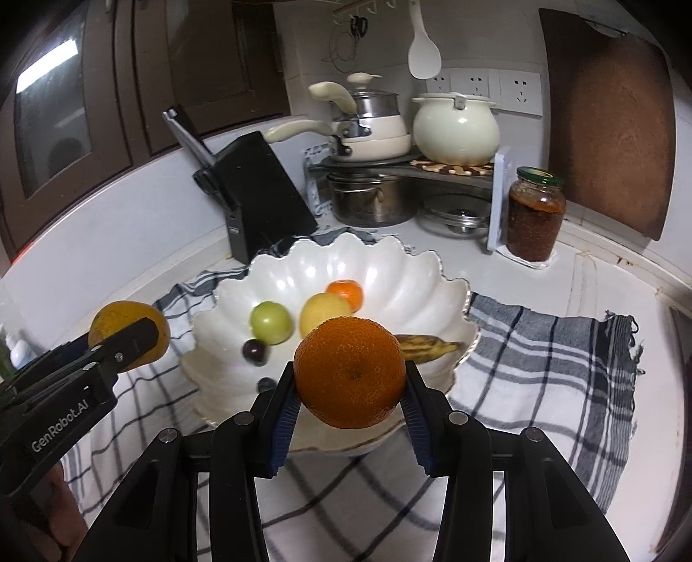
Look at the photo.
### How far is pixel column 411, row 489 from where the picture was taken, in mm?
164 mm

### Roughly how much farther back than the orange seen at column 349, row 372 is the dark berries seen at column 254, row 349, in mm?
169 mm

### Does pixel column 245, row 241 appear closer to the camera than pixel column 539, row 408 in this picture? (yes/no)
no

### Farther one, pixel column 379, row 132 or pixel column 431, row 300?
pixel column 379, row 132

### Find the depth of pixel column 456, row 237. (in mm)
461 mm

